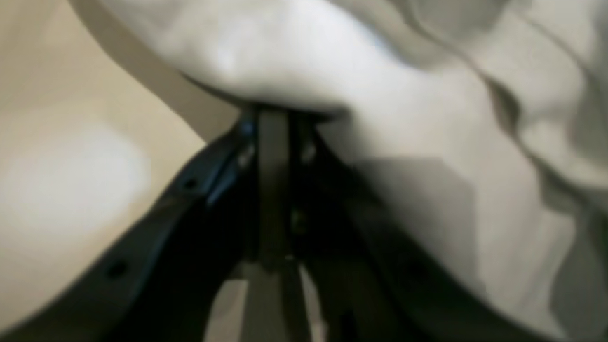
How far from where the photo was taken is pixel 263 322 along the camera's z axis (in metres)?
0.117

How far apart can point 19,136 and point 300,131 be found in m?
0.079

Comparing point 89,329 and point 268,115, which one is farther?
point 268,115

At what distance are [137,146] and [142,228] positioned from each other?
0.044m

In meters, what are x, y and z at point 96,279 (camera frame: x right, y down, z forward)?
(-0.034, 0.018, 0.060)

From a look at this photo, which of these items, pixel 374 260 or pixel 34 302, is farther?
pixel 34 302

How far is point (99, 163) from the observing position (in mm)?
106

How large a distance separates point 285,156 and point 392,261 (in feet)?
0.143

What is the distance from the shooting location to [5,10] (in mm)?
99

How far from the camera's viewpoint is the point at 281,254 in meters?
0.106

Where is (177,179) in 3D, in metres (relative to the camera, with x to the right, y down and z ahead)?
(-0.029, 0.002, 0.086)

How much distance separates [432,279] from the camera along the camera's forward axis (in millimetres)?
66

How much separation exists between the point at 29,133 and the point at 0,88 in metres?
0.015

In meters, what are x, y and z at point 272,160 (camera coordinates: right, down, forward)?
(-0.009, -0.003, 0.100)

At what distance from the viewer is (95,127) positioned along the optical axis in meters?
0.105

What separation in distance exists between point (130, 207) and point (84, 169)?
17 millimetres

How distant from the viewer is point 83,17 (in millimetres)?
104

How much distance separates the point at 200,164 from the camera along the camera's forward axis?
0.091 meters

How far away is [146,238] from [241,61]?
5.4cm

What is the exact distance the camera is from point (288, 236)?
4.09 inches

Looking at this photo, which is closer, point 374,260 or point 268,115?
point 374,260
